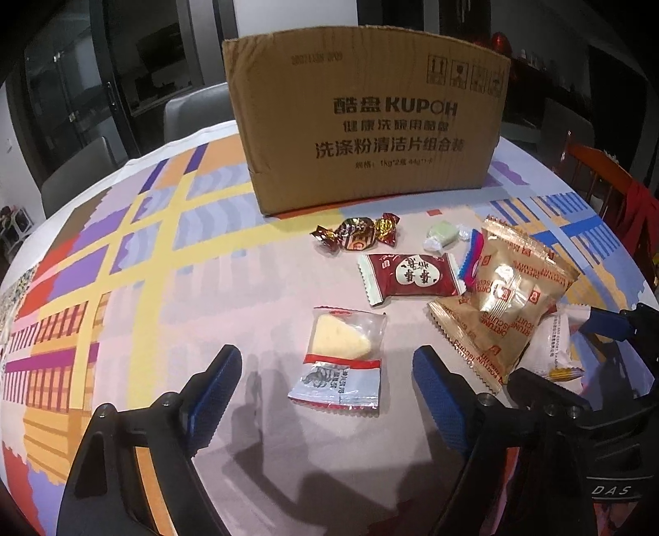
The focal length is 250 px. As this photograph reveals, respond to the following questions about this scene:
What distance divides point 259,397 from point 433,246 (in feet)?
0.488

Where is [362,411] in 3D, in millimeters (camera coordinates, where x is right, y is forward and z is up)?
(18, 112, -64)

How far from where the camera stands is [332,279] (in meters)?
0.164

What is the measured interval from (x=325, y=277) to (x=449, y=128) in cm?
16.0

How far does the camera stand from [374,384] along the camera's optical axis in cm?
11.0

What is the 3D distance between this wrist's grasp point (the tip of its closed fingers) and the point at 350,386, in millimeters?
27

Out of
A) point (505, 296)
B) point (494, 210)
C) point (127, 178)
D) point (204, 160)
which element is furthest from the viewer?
point (127, 178)

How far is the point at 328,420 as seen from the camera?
0.362 ft

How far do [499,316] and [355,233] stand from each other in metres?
0.106

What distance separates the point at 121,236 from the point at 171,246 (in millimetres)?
107

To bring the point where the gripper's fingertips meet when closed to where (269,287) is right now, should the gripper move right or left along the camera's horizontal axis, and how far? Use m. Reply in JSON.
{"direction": "left", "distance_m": 0.037}

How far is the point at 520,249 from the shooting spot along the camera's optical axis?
0.108 m

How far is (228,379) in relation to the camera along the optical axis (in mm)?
94

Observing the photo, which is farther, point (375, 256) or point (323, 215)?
point (323, 215)

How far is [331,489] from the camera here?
8.8cm

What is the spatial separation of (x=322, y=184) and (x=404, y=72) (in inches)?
4.37

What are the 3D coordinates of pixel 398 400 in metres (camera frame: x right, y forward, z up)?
(0.036, 0.114, -0.060)

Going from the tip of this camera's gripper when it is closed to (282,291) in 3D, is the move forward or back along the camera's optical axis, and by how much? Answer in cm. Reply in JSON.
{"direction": "forward", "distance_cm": 3.0}

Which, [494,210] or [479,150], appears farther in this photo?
[494,210]

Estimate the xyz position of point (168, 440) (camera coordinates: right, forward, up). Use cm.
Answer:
(-4.2, 4.8, -4.3)

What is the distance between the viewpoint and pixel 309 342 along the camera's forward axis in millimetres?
138

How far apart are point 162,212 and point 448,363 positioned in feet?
1.020

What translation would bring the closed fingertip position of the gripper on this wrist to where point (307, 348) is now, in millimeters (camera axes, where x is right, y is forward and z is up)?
(-10, 5, -3)

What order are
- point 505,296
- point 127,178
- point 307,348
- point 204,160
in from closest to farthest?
point 505,296, point 307,348, point 204,160, point 127,178

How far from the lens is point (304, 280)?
0.165 meters

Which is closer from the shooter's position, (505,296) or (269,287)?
(505,296)

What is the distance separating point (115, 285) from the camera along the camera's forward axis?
179 millimetres
